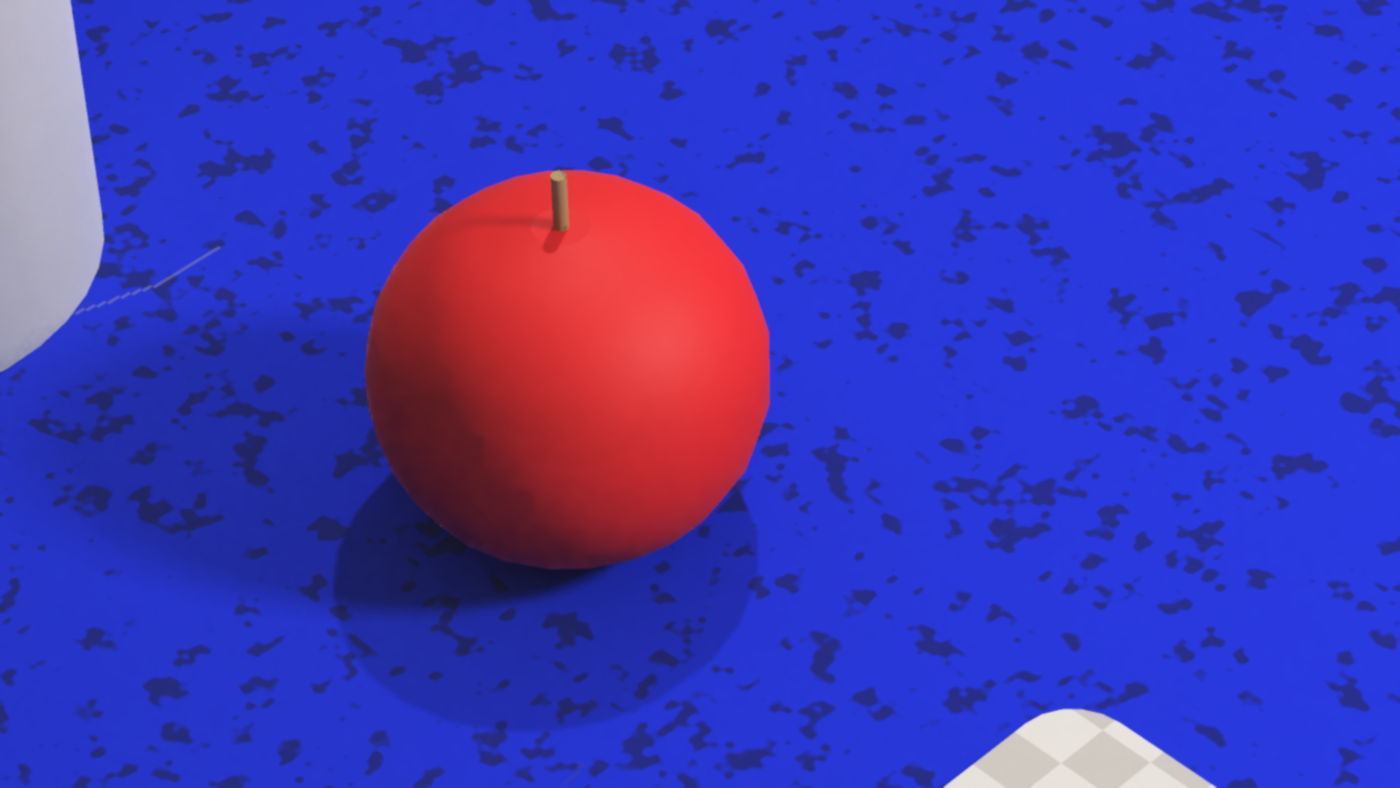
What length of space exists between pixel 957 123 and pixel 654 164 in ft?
0.186

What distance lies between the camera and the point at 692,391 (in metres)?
0.642

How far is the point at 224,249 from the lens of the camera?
0.738m

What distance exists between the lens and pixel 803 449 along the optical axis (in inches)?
27.42

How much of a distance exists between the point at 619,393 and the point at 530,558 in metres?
0.036

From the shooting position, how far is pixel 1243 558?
675 millimetres

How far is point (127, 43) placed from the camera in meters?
0.784

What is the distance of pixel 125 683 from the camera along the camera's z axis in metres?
0.658

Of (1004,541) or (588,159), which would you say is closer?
(1004,541)

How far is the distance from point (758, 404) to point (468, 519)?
0.050 m

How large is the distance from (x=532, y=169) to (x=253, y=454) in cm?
8.8

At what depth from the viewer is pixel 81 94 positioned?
2.354 feet

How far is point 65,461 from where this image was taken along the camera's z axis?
697 mm

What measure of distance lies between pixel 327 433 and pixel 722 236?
0.084 m

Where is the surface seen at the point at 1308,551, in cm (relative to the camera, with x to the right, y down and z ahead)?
(10.0, 2.6, 67.6)

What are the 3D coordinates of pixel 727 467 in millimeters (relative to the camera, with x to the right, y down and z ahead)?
(4, 12, 654)

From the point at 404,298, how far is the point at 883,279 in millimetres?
111

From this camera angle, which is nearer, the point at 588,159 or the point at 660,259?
the point at 660,259

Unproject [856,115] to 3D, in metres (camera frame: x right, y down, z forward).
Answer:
(0.029, -0.051, 0.764)

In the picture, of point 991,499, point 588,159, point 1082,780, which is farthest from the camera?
point 588,159

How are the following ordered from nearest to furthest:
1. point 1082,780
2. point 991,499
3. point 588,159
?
1. point 1082,780
2. point 991,499
3. point 588,159

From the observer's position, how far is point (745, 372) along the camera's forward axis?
2.135 ft
